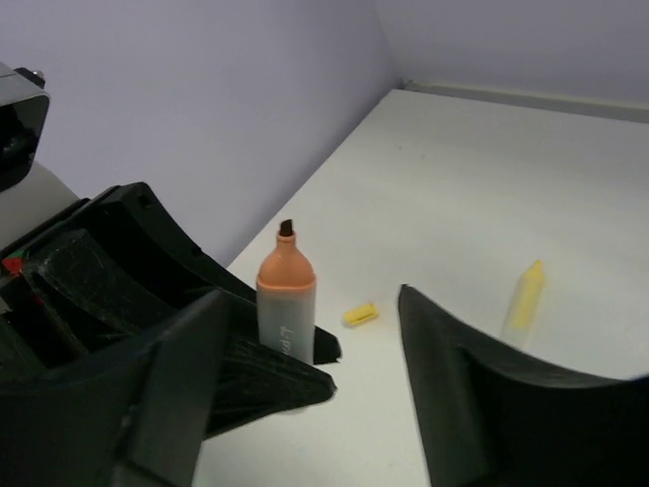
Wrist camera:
In this picture, how far from the camera is pixel column 489, row 73? [inches] Leave out the unit.
Answer: 25.9
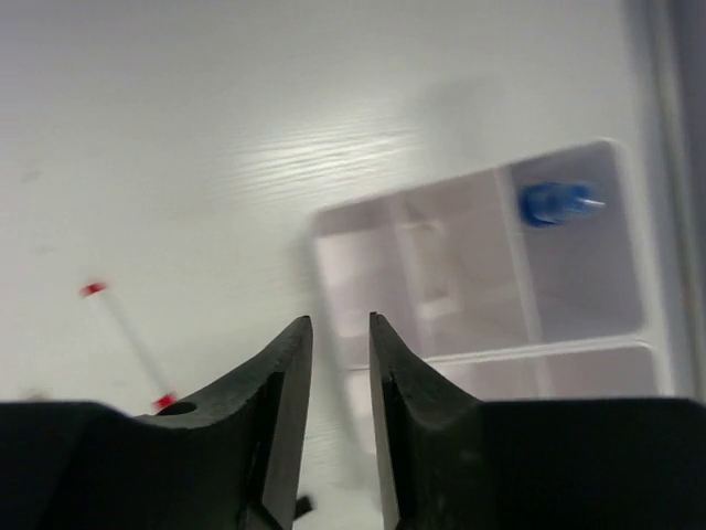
In this picture, how far from the camera is pixel column 241, row 202? [inches] Leave out the unit.
Answer: 12.2
